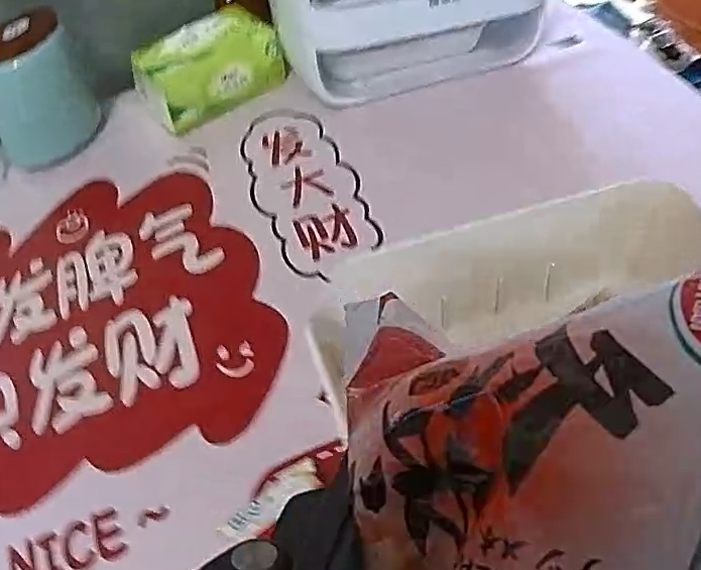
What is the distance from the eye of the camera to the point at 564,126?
527mm

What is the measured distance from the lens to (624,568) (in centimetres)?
6.0

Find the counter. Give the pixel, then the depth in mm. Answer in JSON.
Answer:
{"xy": [503, 136], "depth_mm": 523}

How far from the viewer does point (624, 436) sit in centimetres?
6.8

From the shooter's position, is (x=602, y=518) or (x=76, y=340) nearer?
(x=602, y=518)

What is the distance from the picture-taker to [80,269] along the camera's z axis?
480 mm

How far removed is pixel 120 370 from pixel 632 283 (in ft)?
1.198

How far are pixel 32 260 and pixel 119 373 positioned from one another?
0.538ft

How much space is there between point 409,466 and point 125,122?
23.90 inches

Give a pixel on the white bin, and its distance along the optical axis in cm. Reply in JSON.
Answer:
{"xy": [534, 237], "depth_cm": 36.0}

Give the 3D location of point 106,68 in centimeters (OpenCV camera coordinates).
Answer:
(-29.4, -24.3, 65.1)

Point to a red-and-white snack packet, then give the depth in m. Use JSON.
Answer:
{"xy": [554, 459], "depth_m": 0.071}

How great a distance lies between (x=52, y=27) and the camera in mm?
506

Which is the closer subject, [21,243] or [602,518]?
[602,518]

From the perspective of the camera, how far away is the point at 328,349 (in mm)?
337

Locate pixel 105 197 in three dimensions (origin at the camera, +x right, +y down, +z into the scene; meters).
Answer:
(-0.227, -0.077, 0.532)

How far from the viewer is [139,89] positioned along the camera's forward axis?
1.955 ft

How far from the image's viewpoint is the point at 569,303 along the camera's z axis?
0.398 m

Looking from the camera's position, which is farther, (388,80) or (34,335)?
(388,80)

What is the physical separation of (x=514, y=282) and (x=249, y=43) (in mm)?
356
